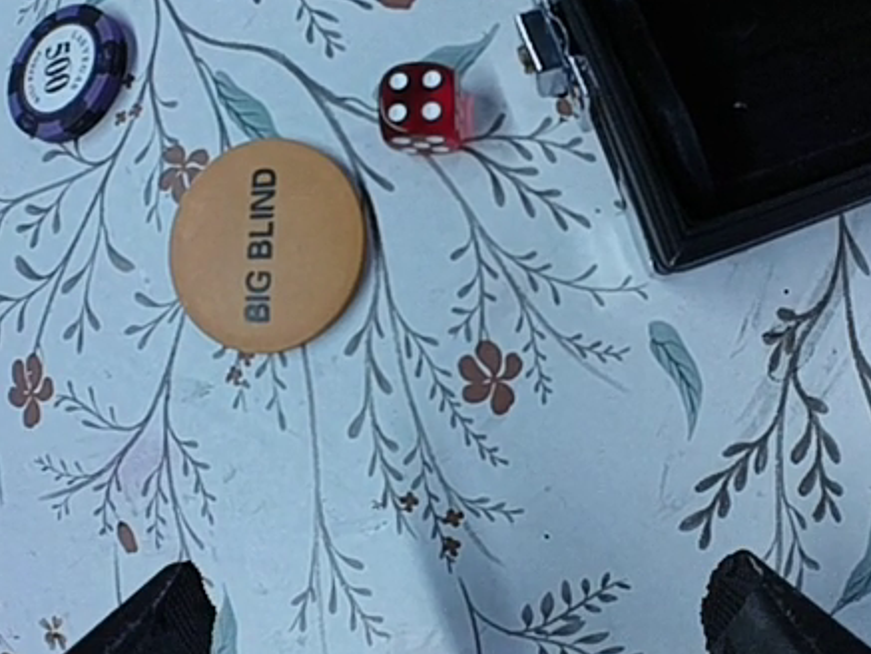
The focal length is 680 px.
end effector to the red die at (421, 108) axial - 7.1 centimeters
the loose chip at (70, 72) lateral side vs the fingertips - left
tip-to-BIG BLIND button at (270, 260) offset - left 4.1 centimeters, up 2.3 centimeters, forward 7.0 centimeters
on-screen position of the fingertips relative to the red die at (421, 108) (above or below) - below
